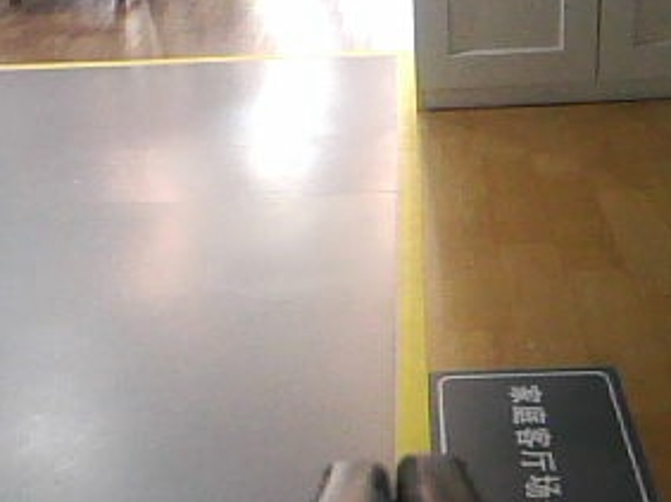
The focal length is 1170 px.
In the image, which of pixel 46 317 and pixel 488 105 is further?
pixel 488 105

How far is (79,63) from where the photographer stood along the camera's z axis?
3746 mm

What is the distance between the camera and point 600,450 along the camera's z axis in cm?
166.5

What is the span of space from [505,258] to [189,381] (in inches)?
26.44

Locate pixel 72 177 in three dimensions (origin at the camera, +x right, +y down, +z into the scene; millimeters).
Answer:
(-628, -176, 2840)

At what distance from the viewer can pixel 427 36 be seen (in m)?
3.025

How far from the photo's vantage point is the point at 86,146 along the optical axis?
304.9cm

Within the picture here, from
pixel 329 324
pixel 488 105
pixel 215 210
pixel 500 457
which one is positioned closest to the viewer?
pixel 500 457

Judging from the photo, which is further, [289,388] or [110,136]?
[110,136]

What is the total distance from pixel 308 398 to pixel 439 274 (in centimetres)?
45.7

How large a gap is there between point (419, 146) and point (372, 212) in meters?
0.397

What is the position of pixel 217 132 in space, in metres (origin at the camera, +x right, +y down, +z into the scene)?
(-0.305, -0.309, 3.059)

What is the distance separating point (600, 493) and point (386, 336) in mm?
545

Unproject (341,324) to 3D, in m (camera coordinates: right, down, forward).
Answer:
(0.010, 0.131, 2.067)

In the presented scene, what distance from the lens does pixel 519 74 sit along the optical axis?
305.8cm

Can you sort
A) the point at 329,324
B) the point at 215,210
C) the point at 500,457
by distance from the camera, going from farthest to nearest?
the point at 215,210 > the point at 329,324 > the point at 500,457

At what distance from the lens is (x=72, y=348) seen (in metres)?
2.085

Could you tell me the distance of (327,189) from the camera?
2.638 m

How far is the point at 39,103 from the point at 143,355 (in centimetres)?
158.8

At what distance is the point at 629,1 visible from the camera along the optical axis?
2.959m

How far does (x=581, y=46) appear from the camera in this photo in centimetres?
301.8

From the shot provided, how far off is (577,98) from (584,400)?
1.456 metres

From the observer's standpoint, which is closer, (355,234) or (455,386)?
(455,386)
